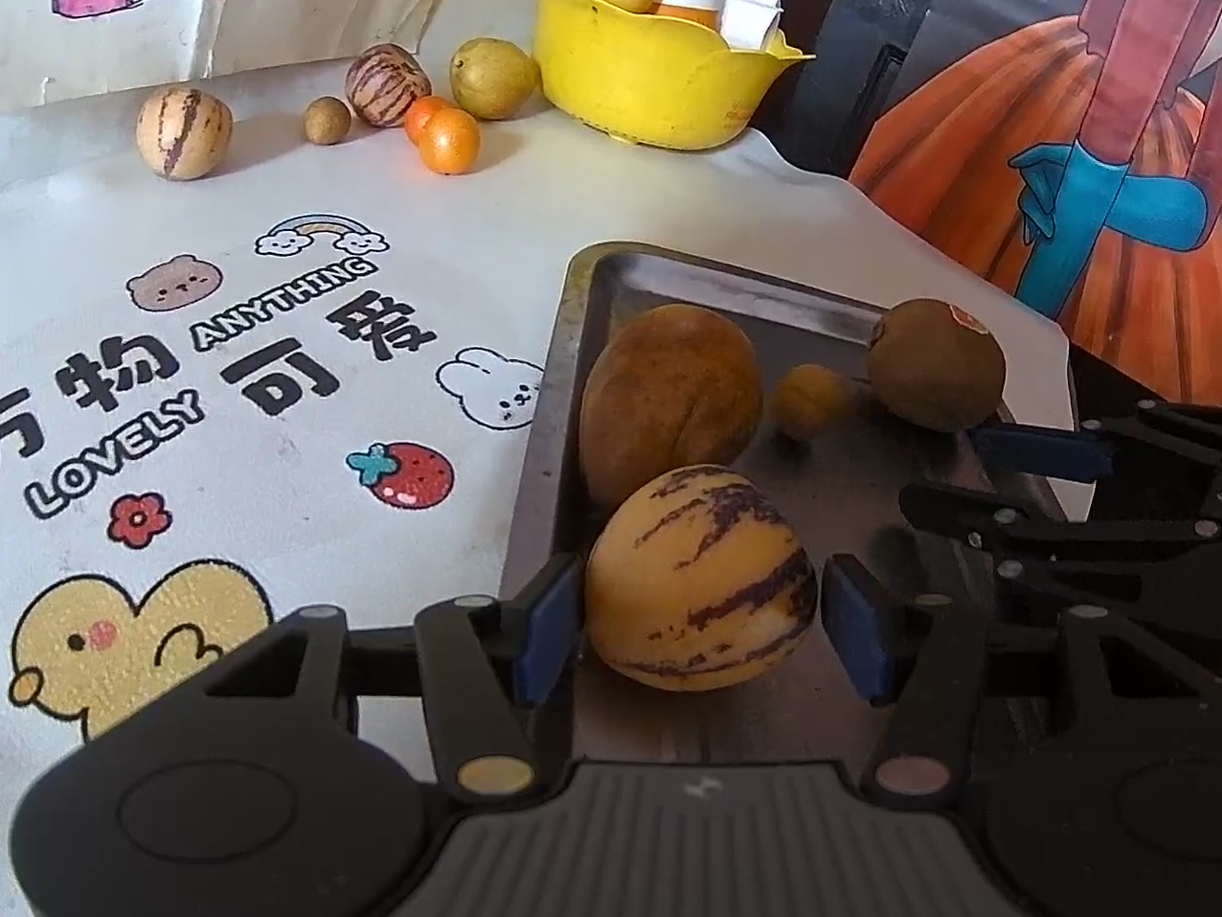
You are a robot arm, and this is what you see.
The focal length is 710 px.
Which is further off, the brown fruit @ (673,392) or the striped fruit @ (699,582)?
the brown fruit
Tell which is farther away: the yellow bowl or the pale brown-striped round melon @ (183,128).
the yellow bowl
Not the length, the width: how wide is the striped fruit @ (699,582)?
4.8 cm
